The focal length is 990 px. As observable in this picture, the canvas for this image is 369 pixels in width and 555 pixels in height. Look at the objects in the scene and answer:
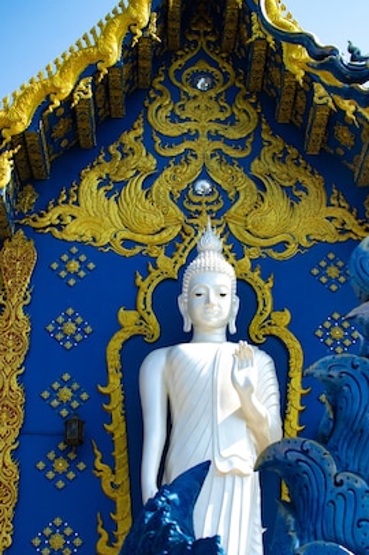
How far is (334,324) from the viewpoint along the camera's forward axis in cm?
513

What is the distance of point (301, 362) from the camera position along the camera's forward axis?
4972 mm

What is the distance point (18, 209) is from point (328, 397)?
13.9 ft

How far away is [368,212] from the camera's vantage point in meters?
5.45

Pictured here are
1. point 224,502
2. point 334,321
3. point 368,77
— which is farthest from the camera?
point 334,321

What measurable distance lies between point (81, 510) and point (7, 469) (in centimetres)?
40

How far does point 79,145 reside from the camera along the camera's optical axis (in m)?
5.63

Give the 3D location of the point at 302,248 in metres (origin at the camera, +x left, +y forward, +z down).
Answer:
(-0.64, 5.40, -0.16)

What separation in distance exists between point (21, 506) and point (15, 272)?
1277 millimetres

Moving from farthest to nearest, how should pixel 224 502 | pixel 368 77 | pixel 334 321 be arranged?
pixel 334 321 > pixel 224 502 > pixel 368 77

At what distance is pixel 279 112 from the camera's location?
5.69 metres

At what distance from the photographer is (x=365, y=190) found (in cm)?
550

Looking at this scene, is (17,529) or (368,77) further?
(17,529)

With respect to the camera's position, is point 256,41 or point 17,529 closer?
point 17,529

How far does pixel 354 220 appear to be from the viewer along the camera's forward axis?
5450 millimetres

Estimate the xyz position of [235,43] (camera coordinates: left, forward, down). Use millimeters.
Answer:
(-303, 5906, -1381)

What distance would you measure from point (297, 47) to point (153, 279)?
57.6 inches

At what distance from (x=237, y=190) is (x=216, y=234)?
1.25 feet

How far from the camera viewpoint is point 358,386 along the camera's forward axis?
1.33 m

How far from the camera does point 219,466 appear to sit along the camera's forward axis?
14.1 ft

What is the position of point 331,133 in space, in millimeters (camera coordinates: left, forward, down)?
(-819, 5536, -802)

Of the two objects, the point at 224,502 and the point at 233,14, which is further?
the point at 233,14

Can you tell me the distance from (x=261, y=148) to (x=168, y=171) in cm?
56
